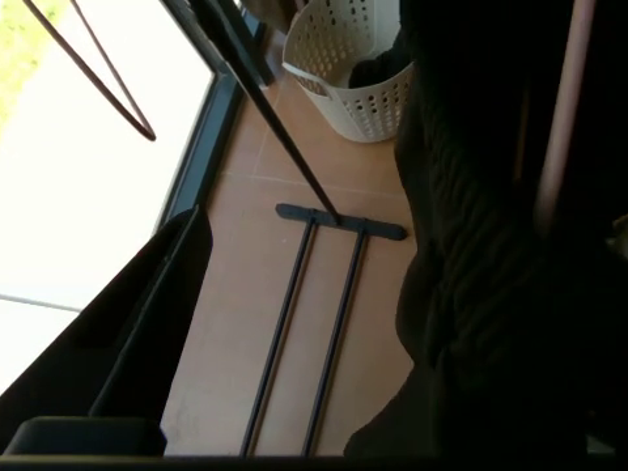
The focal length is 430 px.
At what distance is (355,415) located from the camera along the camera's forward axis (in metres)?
1.069

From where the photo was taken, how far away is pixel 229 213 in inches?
53.01

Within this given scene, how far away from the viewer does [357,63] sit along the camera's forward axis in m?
1.249

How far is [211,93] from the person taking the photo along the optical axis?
1482mm

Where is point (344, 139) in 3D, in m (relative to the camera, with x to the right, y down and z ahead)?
(0.099, -0.303, 1.335)

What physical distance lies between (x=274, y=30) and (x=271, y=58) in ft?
0.389

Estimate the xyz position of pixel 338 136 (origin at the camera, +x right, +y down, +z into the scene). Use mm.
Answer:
(79, -313, 1344)

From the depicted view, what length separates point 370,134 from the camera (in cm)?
125.4

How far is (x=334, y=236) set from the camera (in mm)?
1236

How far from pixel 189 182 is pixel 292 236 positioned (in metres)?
0.394

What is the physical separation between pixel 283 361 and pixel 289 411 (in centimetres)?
12.8

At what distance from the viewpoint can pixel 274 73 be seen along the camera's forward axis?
1.486 m

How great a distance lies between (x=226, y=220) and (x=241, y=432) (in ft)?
2.004

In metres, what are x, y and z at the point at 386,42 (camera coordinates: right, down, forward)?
(0.220, -0.582, 1.263)

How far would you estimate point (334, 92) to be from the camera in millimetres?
1043

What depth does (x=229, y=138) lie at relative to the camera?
1.440 metres

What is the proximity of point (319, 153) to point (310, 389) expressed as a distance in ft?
2.294

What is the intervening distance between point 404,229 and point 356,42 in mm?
585
